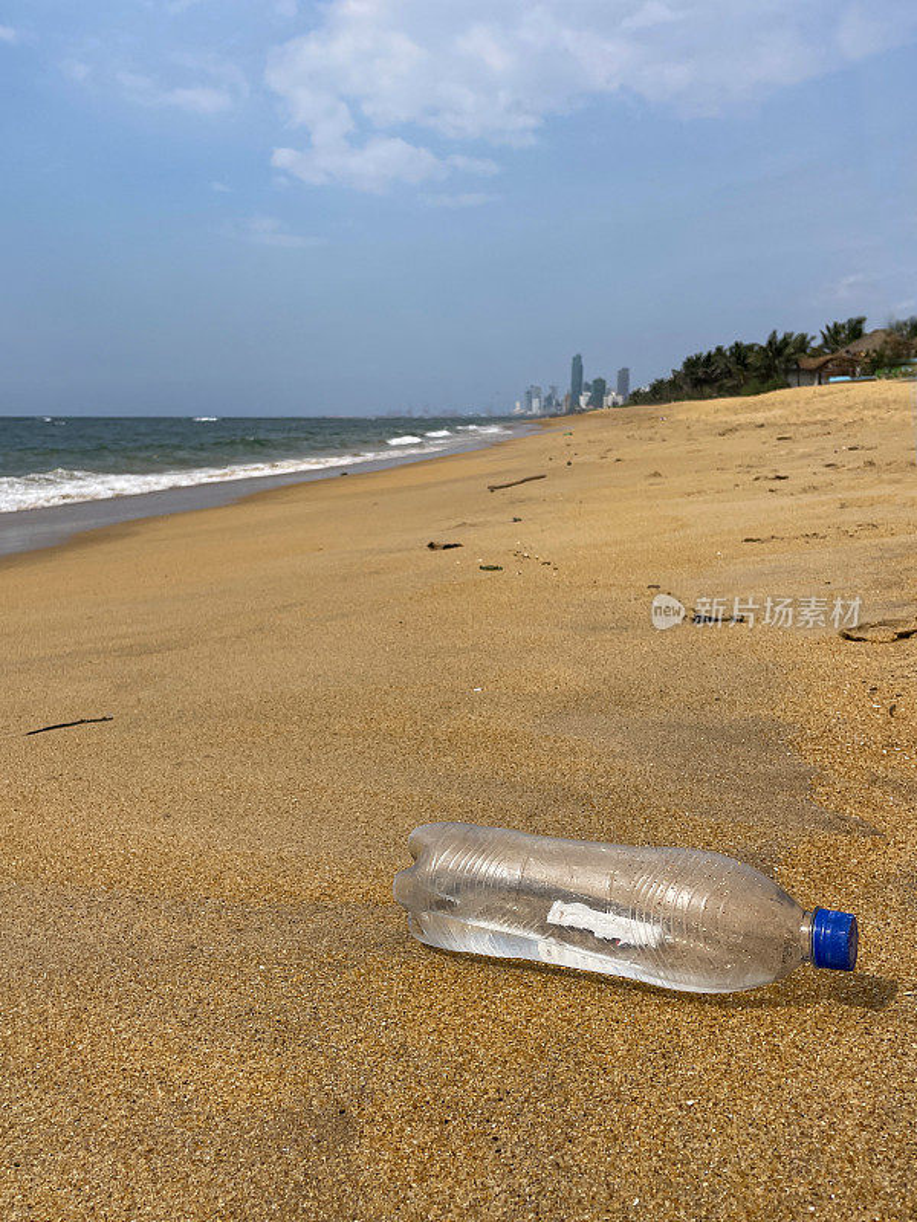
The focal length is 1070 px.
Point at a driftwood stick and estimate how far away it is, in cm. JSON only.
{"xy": [68, 724], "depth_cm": 96.7}
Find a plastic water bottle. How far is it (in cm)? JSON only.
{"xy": [615, 911], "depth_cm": 58.8}
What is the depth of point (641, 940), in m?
0.57
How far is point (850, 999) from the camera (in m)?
0.53
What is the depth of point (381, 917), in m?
0.62
